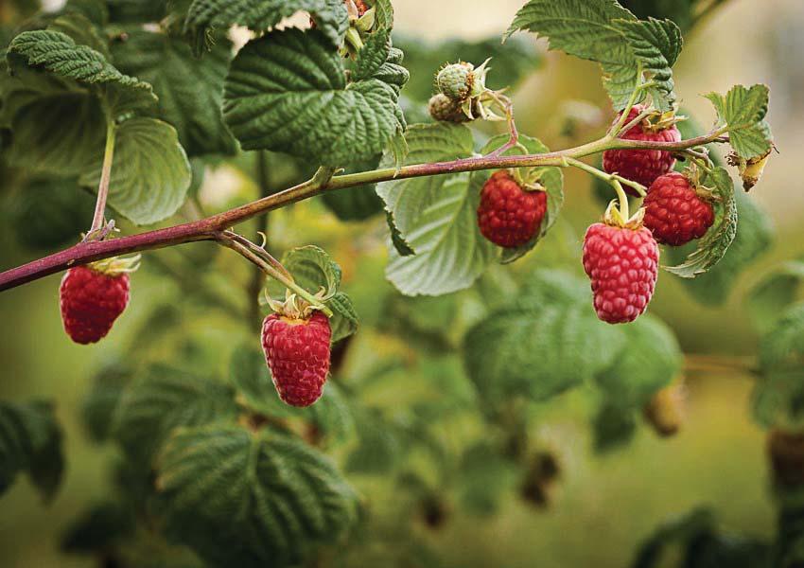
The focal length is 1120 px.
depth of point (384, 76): 10.8 inches
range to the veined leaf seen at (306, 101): 10.2 inches
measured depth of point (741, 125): 10.7 inches
